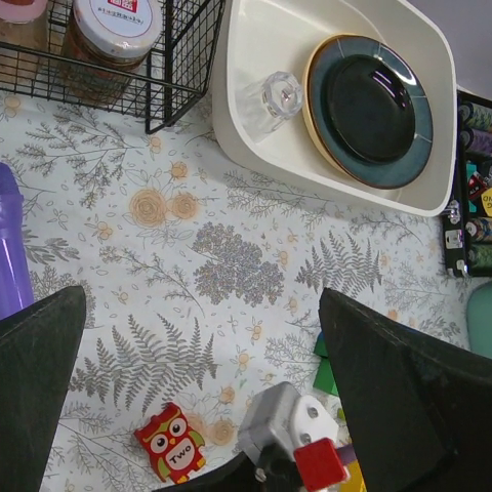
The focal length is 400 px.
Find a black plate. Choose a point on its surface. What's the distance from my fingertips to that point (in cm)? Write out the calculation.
Where the fingertips would meet: at (202, 298), depth ≈ 14.9 cm
Black plate: at (368, 101), depth ≈ 53.7 cm
Forward = object depth − fingertip depth = 53.7 − 14.9 = 38.8 cm
Right of the fingertips ≈ 22.0 cm
Down from the fingertips ≈ -21.7 cm
Distance = √(forward² + right² + down²) = √(38.8² + 22.0² + (-21.7)²) = 49.6 cm
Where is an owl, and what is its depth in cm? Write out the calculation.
Pixel: (171, 443)
Edges: (151, 419), (191, 470)
Apparent size = √((191 − 151)² + (470 − 419)²) = 65 px
True size ≈ 6.6 cm
Distance from the camera = focal length × true size ÷ apparent size = 400 × 6.6 ÷ 65 = 40.6 cm
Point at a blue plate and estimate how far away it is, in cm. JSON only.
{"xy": [376, 142], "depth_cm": 52.9}
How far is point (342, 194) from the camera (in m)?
0.456
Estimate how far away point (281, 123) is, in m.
0.439
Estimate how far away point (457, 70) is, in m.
0.670
